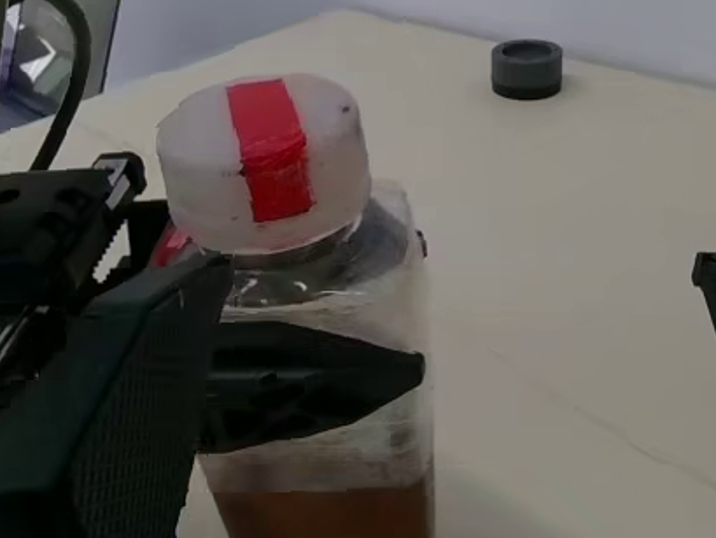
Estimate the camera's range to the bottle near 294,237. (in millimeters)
The depth is 136 mm.
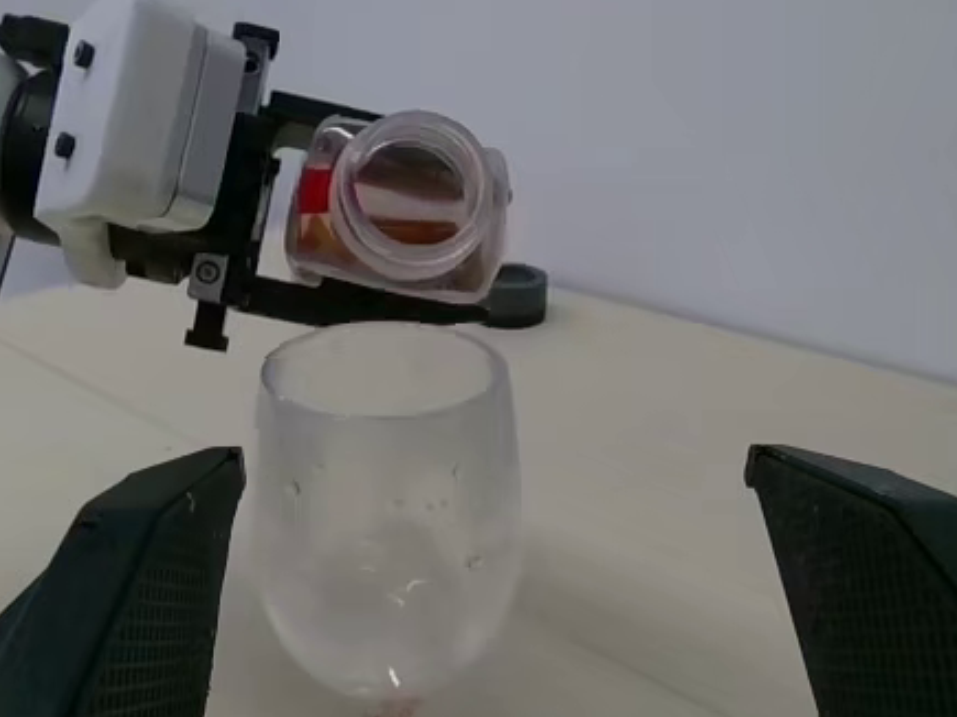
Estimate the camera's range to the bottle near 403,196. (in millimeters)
The depth is 197 mm.
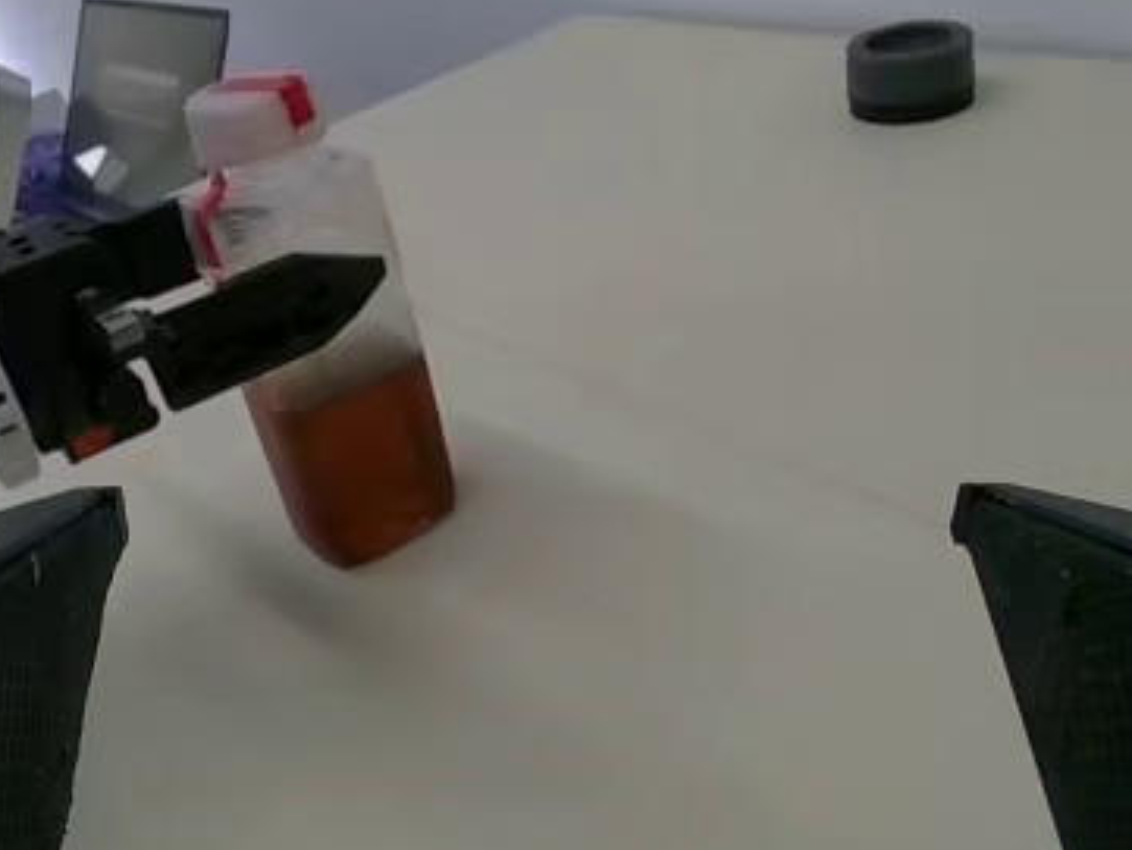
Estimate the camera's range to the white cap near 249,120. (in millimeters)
The depth is 372 mm.
